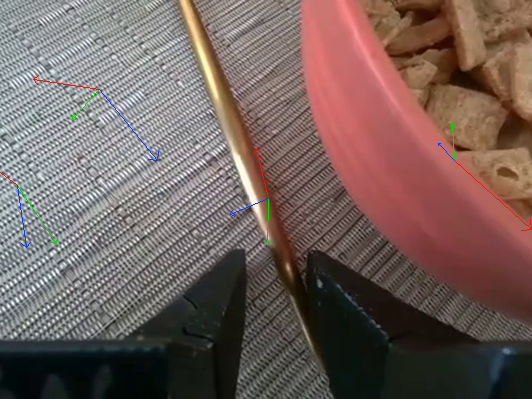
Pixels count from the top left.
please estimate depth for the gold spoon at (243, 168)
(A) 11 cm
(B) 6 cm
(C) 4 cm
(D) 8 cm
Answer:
A
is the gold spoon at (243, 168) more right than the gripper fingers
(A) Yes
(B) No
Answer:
B
